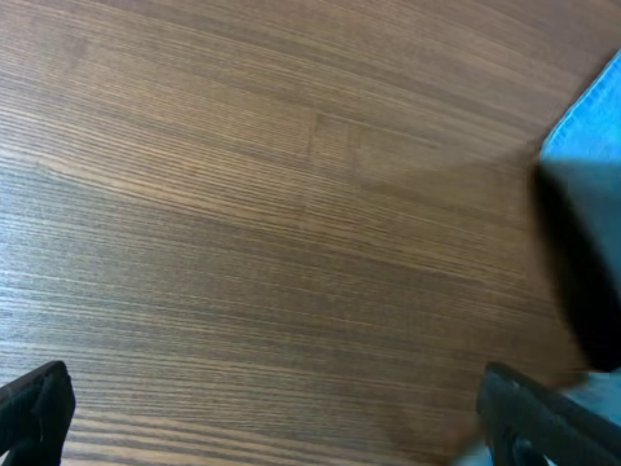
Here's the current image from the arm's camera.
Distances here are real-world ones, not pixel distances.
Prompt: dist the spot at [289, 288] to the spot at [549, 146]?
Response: About 28.8 cm

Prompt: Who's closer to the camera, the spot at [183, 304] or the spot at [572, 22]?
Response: The spot at [183, 304]

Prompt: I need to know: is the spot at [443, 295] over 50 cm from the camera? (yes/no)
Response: No

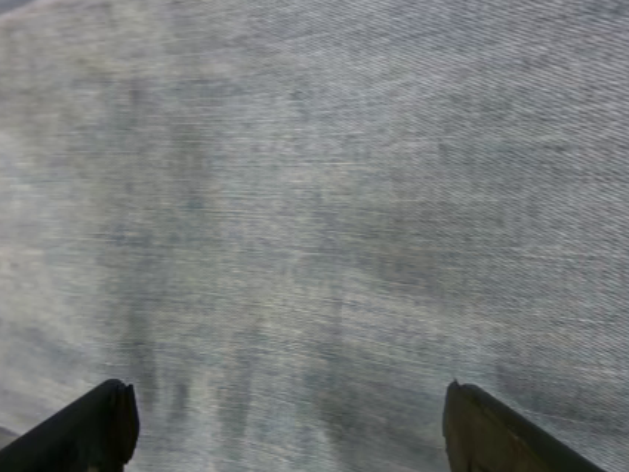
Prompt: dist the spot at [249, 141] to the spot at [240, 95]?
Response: About 1.5 cm

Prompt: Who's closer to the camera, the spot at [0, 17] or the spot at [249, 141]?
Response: The spot at [249, 141]

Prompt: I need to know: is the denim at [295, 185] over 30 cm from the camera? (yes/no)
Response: No

